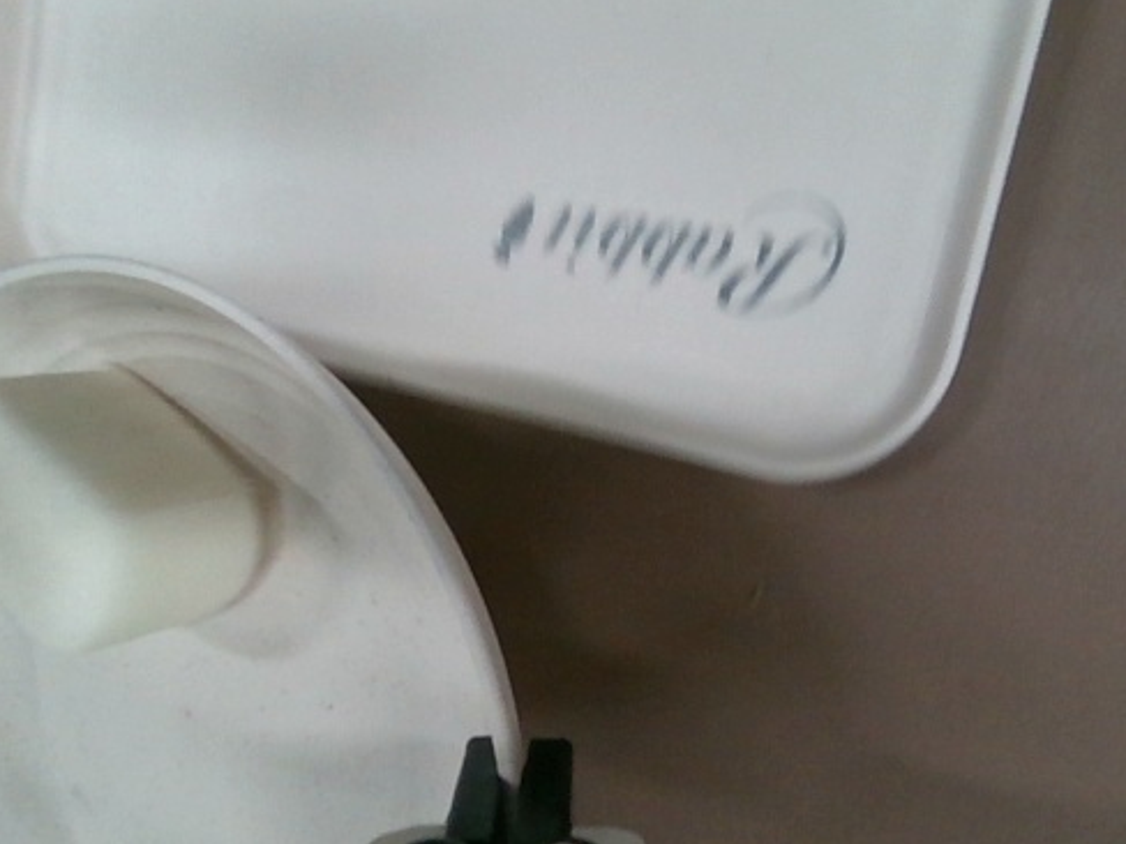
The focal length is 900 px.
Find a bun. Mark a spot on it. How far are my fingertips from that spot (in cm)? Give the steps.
Where the fingertips would meet: at (519, 789), depth ≈ 16.4 cm
Bun: at (111, 508), depth ≈ 17.7 cm
Forward = object depth - fingertip depth = 17.7 - 16.4 = 1.3 cm
Right of the fingertips ≈ -8.2 cm
Down from the fingertips ≈ -5.1 cm
Distance = √(forward² + right² + down²) = √(1.3² + (-8.2)² + (-5.1)²) = 9.7 cm
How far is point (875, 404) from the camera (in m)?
0.193
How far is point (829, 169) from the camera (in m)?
0.194
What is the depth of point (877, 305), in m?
0.192
